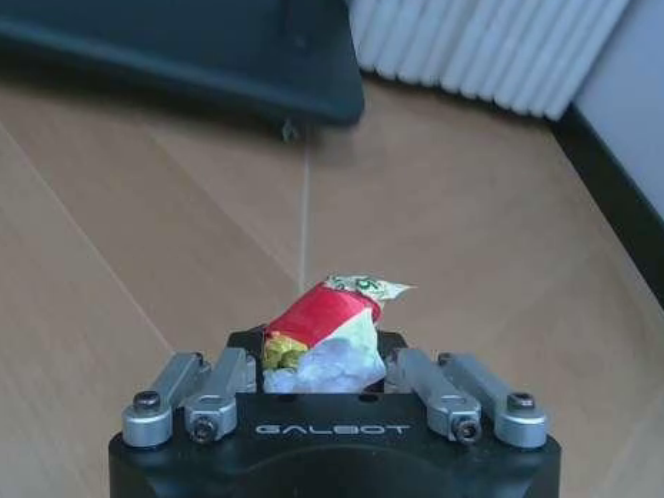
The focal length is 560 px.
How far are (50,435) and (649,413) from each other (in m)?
0.48

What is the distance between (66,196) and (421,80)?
0.53 meters

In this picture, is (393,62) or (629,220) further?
(393,62)

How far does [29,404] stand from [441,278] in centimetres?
37.7

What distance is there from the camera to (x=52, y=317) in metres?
0.39

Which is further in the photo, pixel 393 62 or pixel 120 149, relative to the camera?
pixel 393 62

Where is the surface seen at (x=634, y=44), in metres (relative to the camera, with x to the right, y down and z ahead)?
(0.409, -0.278, 0.774)

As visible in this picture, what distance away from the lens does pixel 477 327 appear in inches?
20.76

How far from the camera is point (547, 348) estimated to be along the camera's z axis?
534 mm

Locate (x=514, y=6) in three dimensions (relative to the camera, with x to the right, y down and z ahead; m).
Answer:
(0.247, -0.330, 0.759)

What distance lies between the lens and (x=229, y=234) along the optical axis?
517mm

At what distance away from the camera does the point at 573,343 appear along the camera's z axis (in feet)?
1.81

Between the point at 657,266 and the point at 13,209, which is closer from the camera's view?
the point at 13,209

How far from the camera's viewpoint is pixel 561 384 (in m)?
0.51

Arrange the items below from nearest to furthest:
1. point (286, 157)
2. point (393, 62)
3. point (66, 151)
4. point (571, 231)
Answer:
point (66, 151) < point (286, 157) < point (571, 231) < point (393, 62)

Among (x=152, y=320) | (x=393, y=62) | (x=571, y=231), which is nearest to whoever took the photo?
(x=152, y=320)

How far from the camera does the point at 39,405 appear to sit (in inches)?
13.52

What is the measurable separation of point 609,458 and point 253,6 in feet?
2.02

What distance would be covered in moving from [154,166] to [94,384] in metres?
0.26

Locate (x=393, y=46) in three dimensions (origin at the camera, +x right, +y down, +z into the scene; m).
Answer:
(0.086, -0.286, 0.781)

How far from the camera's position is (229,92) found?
0.54m

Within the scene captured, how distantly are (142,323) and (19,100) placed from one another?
12.53 inches

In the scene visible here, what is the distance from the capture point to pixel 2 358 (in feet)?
1.17
